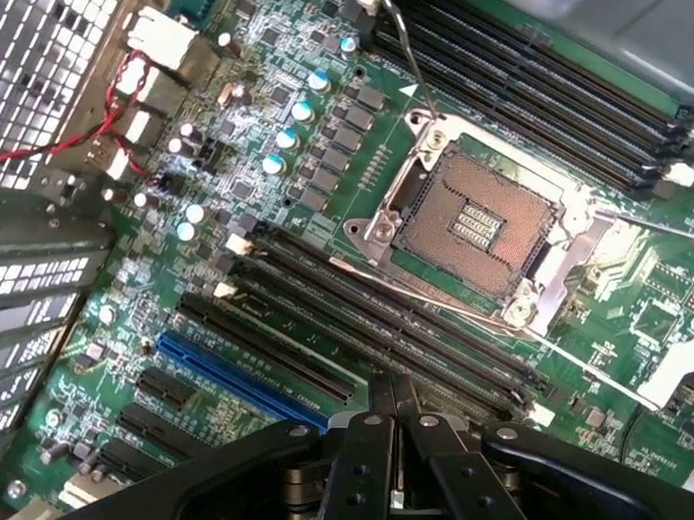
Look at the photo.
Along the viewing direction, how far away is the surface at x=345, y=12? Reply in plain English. The camera sees the surface at x=345, y=12 at a depth of 7.7 inches.
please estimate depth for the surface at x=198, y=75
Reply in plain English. The scene depth at the surface at x=198, y=75 is 7.8 inches.
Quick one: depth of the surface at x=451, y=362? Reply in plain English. The camera's distance to the surface at x=451, y=362 comes out to 8.0 inches.
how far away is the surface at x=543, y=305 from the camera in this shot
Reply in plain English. Relative to the camera, the surface at x=543, y=305 sits at a depth of 7.7 inches.
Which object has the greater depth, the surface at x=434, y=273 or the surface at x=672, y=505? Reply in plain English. Of the surface at x=434, y=273 and the surface at x=672, y=505, the one with the larger depth is the surface at x=434, y=273.
